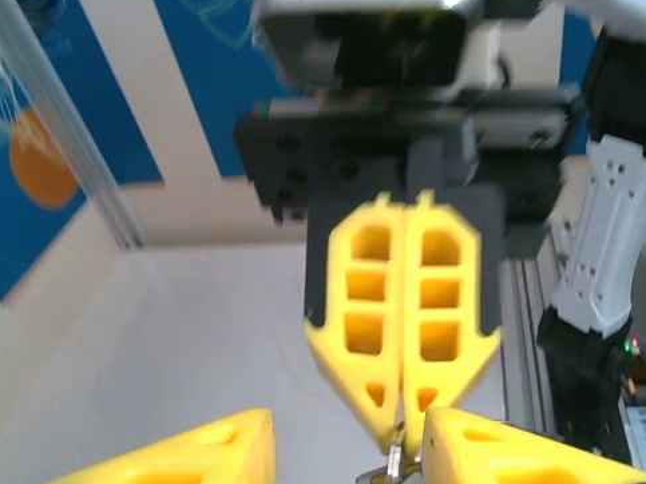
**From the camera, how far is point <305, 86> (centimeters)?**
13.0

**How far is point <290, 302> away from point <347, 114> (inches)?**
27.6

